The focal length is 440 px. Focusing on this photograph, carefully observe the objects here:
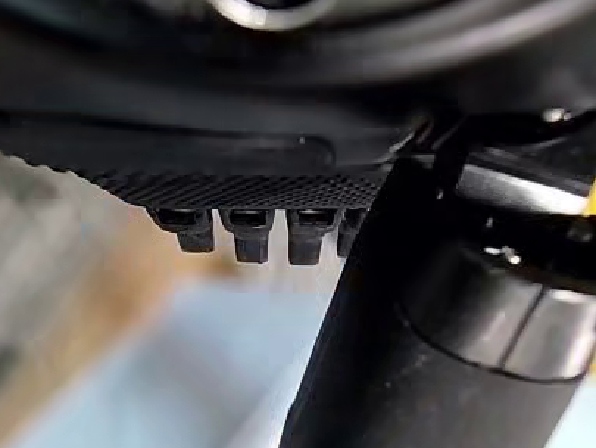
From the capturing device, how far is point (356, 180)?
0.292 ft

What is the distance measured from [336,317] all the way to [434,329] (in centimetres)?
1.8

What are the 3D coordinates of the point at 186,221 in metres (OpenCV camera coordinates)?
(-0.040, 0.000, 0.159)

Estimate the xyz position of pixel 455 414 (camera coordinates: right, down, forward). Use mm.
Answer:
(22, 26, 58)

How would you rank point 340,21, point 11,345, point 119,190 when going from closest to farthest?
1. point 340,21
2. point 119,190
3. point 11,345

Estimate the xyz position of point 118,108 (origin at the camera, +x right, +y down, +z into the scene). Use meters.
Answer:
(-0.022, -0.014, 0.055)

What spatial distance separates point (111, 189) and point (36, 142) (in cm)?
3.1

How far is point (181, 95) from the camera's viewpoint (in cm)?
5.3

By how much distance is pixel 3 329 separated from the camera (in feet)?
1.92

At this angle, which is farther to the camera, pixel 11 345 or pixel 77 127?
pixel 11 345

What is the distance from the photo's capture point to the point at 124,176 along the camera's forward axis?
0.08 m

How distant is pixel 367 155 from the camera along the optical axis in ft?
0.21

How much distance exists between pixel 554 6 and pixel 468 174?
0.02 metres

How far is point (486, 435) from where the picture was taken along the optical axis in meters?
0.06

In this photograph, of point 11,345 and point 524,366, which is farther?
point 11,345

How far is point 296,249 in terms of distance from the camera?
7.31 inches

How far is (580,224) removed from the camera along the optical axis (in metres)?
0.06

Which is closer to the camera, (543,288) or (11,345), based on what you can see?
(543,288)

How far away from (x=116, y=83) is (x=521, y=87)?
0.04 metres

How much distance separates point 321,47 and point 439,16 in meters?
0.01

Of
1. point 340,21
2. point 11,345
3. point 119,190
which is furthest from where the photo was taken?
point 11,345

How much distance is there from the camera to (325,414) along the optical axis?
0.07 meters
